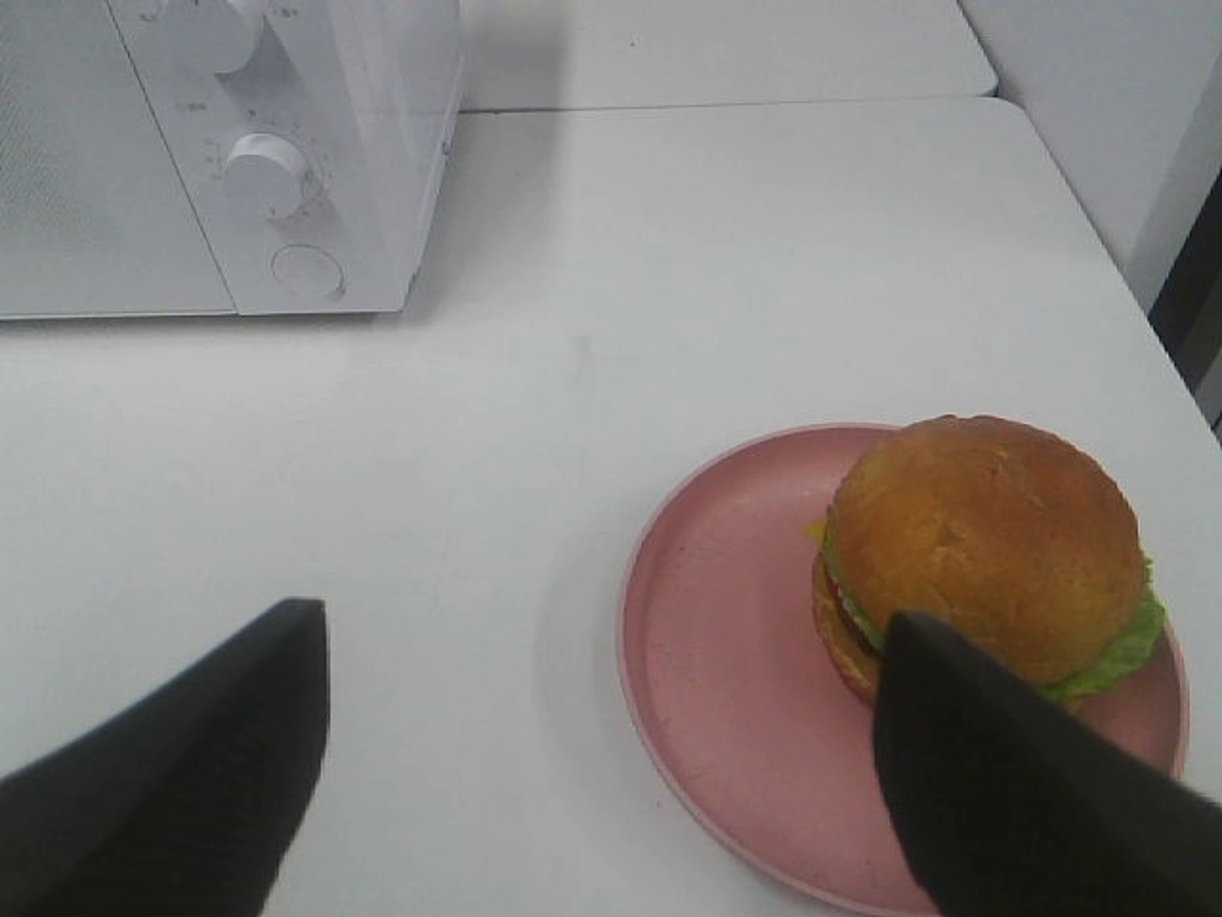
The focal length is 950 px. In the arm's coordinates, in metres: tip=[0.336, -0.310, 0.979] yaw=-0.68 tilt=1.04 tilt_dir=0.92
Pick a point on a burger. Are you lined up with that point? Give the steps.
Burger: pixel (984, 554)
Spot straight below the gripper: below the image
Error right in the image ≈ 0.110 m
Error up in the image ≈ 0.101 m
Image right, in the arm's axes = (cos(yaw), sin(yaw)) = (cos(-0.68), sin(-0.68)) = (0.778, -0.629)
Image up, in the arm's axes = (-sin(yaw), cos(yaw)) = (0.629, 0.778)
Move = error right * image right + error up * image up = 0.110 * (0.778, -0.629) + 0.101 * (0.629, 0.778) = (0.149, 0.009) m
Goal = tip + move = (0.336, -0.310) + (0.149, 0.009) = (0.485, -0.301) m
Distance to move = sqrt(0.149^2 + 0.009^2) = 0.149 m
Lined up (within 0.02 m)? 0.149 >= 0.02, so no
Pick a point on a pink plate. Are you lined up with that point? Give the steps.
Pink plate: pixel (726, 669)
Spot straight below the gripper: below the image
Error right in the image ≈ 0.040 m
Error up in the image ≈ 0.108 m
Image right, in the arm's axes = (cos(yaw), sin(yaw)) = (cos(-0.68), sin(-0.68)) = (0.778, -0.629)
Image up, in the arm's axes = (-sin(yaw), cos(yaw)) = (0.629, 0.778)
Move = error right * image right + error up * image up = 0.040 * (0.778, -0.629) + 0.108 * (0.629, 0.778) = (0.099, 0.059) m
Goal = tip + move = (0.336, -0.310) + (0.099, 0.059) = (0.435, -0.251) m
Distance to move = sqrt(0.099^2 + 0.059^2) = 0.115 m
Lined up (within 0.02 m)? 0.115 >= 0.02, so no
